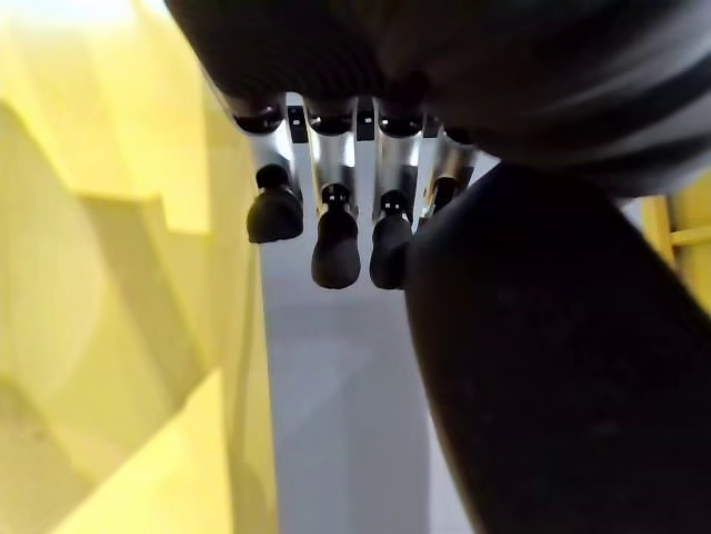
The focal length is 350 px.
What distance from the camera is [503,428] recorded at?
0.172 ft

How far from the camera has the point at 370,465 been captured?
0.702 meters

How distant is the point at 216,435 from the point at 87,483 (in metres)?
0.128

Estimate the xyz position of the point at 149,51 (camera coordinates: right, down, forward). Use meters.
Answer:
(-0.124, -0.136, 0.201)

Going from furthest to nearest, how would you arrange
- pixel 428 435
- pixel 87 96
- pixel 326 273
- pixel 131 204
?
pixel 428 435, pixel 131 204, pixel 87 96, pixel 326 273

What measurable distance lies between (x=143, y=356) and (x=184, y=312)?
46 millimetres

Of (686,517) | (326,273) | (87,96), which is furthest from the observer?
(87,96)

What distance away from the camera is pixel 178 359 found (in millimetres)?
217

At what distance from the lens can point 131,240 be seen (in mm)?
179

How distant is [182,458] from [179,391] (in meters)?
0.043

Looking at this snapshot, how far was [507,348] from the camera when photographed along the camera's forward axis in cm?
5.5

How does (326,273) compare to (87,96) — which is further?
(87,96)

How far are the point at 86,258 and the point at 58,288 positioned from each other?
0.064 ft

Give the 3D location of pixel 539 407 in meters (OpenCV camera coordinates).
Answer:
(0.026, 0.017, 0.051)

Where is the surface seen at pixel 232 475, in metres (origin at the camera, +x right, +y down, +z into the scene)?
(-0.111, 0.160, 0.297)

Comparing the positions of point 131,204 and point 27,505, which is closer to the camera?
point 27,505

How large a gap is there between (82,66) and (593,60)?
0.196 m

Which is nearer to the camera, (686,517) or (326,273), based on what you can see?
(686,517)

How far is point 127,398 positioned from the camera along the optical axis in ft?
0.558

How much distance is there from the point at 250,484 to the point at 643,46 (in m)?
0.402

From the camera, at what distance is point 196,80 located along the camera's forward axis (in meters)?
0.258

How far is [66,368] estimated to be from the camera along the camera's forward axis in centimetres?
13.6

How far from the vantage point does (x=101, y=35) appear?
0.161m
